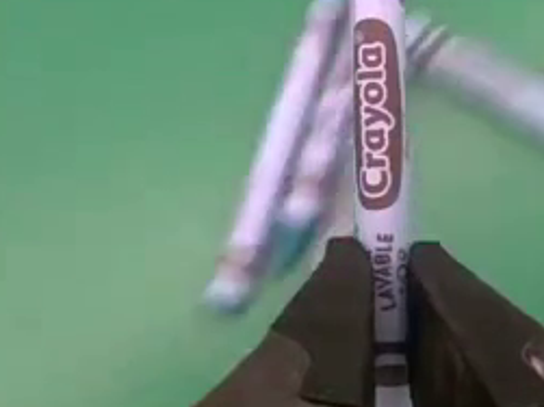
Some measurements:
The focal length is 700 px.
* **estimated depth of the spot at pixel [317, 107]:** 172 millimeters.
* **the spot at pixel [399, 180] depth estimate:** 103 millimeters.
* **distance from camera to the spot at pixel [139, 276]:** 175 millimeters.
